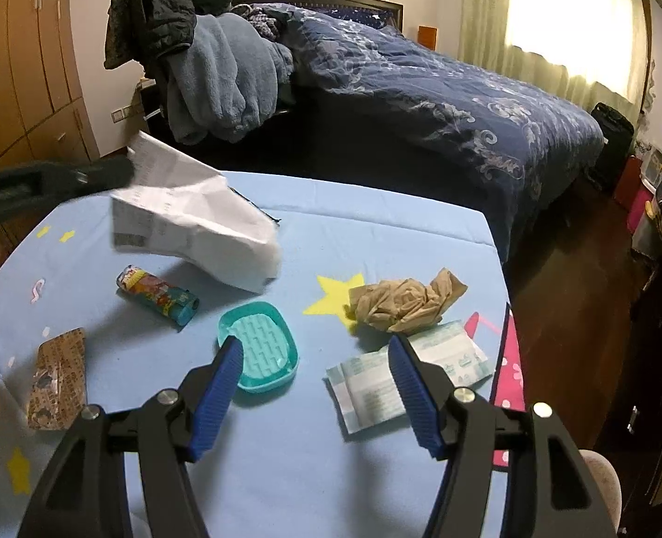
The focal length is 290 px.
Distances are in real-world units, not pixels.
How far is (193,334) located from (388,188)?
0.531 meters

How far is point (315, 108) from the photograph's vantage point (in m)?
0.671

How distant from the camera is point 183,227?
14.6cm

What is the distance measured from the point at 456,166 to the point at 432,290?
0.359 m

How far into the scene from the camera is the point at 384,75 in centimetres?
54.2

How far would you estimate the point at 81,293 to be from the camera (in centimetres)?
17.6

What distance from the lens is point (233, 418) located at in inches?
5.14

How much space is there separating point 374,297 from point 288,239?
0.097 metres

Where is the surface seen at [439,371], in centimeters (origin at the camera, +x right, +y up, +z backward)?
(3.7, -3.5, -8.9)

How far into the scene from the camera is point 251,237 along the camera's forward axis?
176 millimetres

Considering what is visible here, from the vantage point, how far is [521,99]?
456 mm

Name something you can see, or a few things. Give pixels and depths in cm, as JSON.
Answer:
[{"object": "table", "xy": [298, 493], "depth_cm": 10.6}, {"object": "white paper", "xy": [205, 231], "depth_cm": 15.4}]

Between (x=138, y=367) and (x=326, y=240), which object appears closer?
(x=138, y=367)

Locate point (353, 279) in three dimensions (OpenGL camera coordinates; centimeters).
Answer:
(1.6, -0.8, -20.2)

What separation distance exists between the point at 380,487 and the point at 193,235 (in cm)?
16.9

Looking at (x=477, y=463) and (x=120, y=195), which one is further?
(x=120, y=195)

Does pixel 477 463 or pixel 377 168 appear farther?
pixel 377 168

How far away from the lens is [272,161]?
84.2cm
